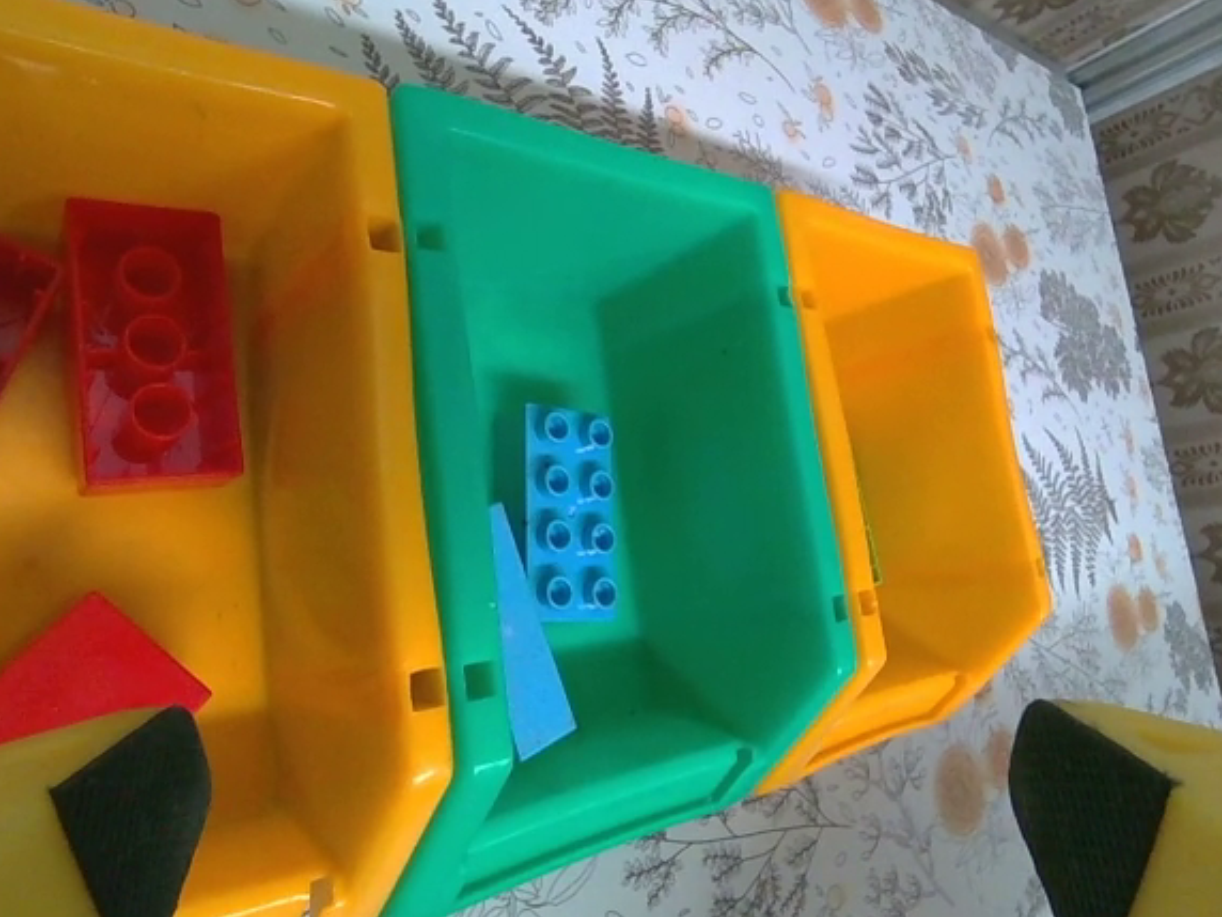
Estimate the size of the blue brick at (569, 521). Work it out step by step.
Actual size ≈ 6.2 cm
Edges: (565, 410), (573, 621)
Apparent size = √((573 - 565)² + (621 - 410)²) = 211 px
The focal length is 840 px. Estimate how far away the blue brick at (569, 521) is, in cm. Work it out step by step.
Depth = focal length × actual size / apparent size = 840 × 6.2 / 211 = 24.7 cm
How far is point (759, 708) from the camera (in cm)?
24.1
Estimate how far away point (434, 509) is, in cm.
16.0
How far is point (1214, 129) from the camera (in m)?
0.65
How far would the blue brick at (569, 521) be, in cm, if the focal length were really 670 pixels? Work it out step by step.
Depth = focal length × actual size / apparent size = 670 × 6.2 / 211 = 19.7 cm
